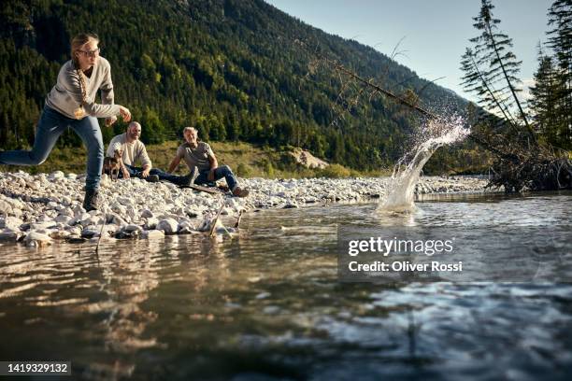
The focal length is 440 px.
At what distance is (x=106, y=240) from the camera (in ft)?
17.4

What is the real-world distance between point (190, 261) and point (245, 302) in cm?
148

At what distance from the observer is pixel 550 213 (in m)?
7.00

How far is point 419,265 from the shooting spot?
131 inches

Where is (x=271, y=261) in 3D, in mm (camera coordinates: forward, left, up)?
(3703, 123, -598)

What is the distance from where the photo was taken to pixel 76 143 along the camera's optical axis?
76.1 metres

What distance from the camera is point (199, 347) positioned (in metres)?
1.72

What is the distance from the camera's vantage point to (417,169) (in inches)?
402

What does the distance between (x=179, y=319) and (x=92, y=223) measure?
457 centimetres

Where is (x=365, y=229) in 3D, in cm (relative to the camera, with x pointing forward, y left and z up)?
(585, -107, -52)

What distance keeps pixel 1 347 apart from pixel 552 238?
4577 millimetres

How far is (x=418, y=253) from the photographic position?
3859 mm

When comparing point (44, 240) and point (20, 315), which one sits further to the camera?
point (44, 240)

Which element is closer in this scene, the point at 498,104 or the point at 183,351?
the point at 183,351

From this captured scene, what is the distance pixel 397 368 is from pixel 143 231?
15.7ft

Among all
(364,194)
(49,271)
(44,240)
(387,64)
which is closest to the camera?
(49,271)

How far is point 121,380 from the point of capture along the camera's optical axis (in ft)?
4.74

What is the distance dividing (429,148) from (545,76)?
132ft

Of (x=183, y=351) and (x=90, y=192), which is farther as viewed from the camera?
(x=90, y=192)

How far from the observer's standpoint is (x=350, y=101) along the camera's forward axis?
827cm

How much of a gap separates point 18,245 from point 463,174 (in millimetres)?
59965

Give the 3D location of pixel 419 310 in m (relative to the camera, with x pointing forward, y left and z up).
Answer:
(2.14, -0.65, -0.59)

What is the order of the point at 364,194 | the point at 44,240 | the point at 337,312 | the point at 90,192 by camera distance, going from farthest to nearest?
the point at 364,194
the point at 90,192
the point at 44,240
the point at 337,312
